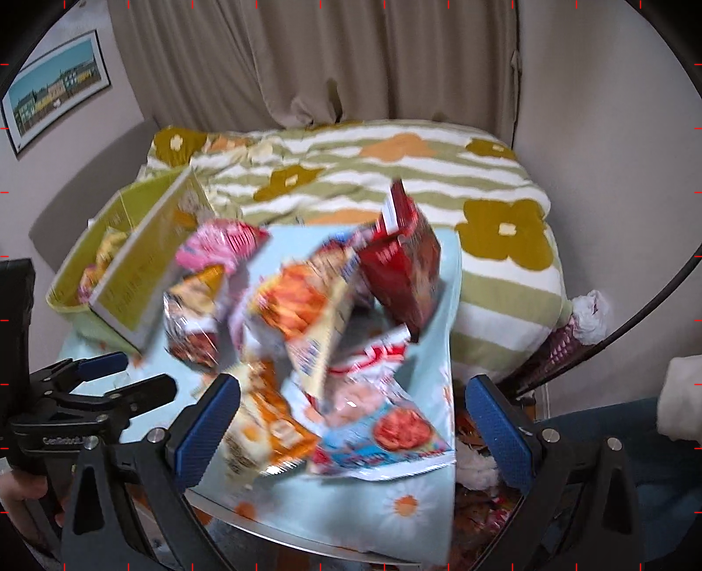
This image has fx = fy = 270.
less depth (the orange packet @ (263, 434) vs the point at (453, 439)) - The point at (453, 439).
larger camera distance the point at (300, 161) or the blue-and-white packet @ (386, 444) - The point at (300, 161).
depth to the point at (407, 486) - 17 cm.
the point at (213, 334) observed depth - 25 cm.
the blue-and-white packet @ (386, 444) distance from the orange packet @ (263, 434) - 10 cm.
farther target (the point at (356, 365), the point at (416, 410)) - The point at (356, 365).
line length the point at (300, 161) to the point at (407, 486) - 99 cm.
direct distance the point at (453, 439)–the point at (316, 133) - 117 cm.
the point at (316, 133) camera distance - 98 cm.
